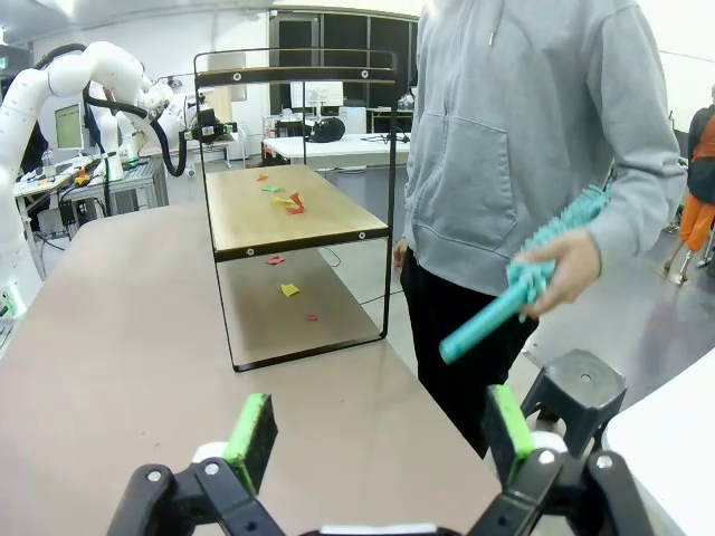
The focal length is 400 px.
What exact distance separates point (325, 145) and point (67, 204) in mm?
1583

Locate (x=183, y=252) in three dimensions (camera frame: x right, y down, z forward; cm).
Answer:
(-36.2, -5.3, 80.0)

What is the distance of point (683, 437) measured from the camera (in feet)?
1.13

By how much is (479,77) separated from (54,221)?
8.440 feet

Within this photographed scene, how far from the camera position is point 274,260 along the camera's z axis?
2.521 feet

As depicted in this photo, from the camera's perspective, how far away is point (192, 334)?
544 millimetres

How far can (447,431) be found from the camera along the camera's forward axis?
39.5 cm

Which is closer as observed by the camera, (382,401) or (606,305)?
(382,401)

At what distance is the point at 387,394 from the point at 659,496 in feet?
1.10

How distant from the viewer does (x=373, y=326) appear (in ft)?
1.87

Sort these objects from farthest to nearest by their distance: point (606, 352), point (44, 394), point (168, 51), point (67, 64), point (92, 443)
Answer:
1. point (168, 51)
2. point (606, 352)
3. point (67, 64)
4. point (44, 394)
5. point (92, 443)

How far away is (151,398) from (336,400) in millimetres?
224

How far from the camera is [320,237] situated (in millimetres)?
444

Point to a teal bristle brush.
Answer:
[483,322]

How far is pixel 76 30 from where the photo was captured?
4306 mm

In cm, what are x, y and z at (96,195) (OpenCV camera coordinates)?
(-151.6, -48.0, 199.6)

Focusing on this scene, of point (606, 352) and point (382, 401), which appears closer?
point (382, 401)

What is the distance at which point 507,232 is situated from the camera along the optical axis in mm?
589
